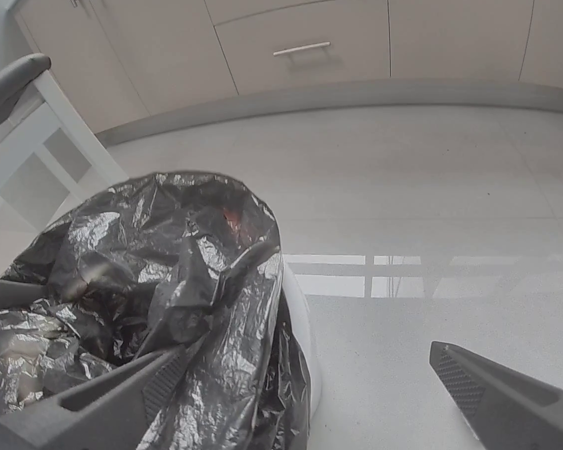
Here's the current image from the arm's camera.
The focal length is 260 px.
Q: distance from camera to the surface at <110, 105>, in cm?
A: 84.4 cm
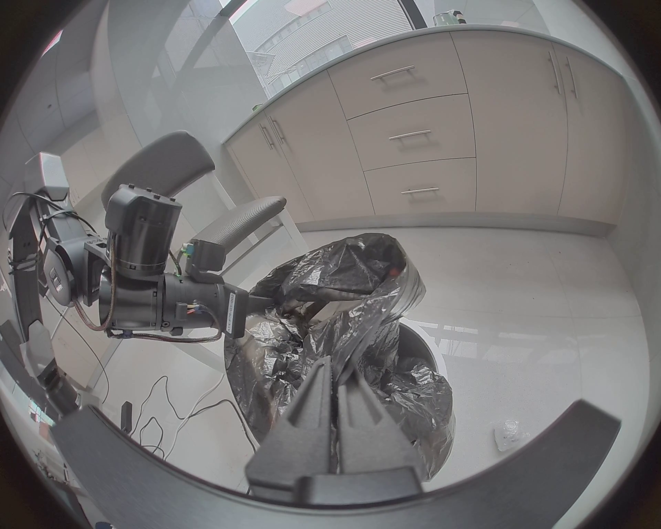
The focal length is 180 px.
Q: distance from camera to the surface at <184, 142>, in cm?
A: 41.4 cm
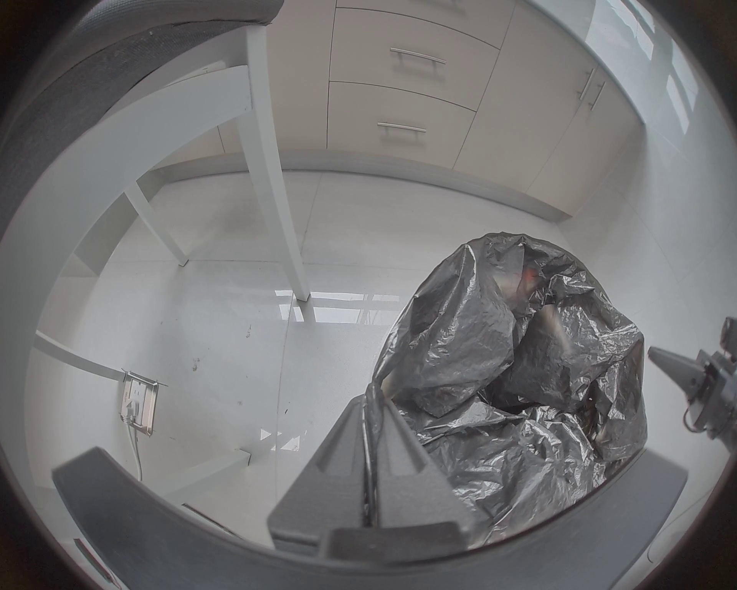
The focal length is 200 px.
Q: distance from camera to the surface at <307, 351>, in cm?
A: 36.7 cm
